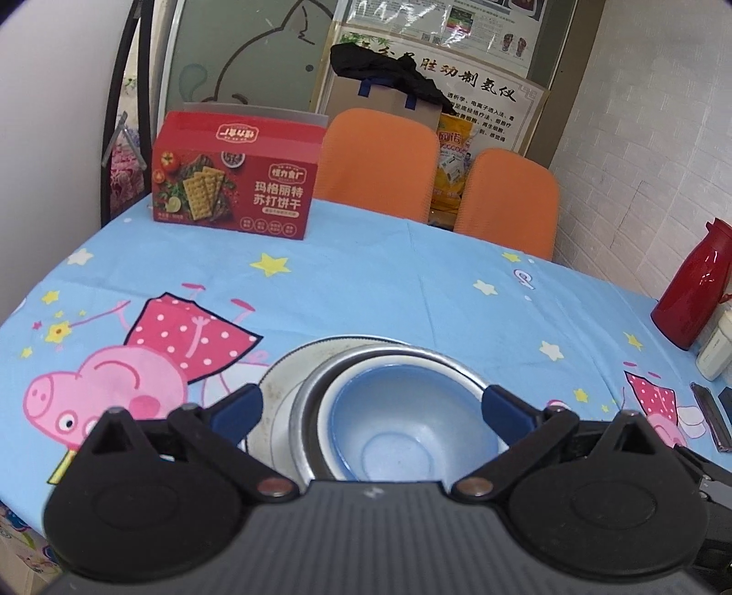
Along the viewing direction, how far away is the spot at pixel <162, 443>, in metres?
0.074 m.
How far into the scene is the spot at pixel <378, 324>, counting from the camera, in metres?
0.345 m.
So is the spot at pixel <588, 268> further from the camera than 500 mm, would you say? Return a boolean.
True
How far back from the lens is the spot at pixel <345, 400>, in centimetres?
18.8 cm.
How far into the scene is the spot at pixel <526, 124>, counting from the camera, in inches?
48.7 in.
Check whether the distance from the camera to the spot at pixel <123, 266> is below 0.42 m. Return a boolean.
True
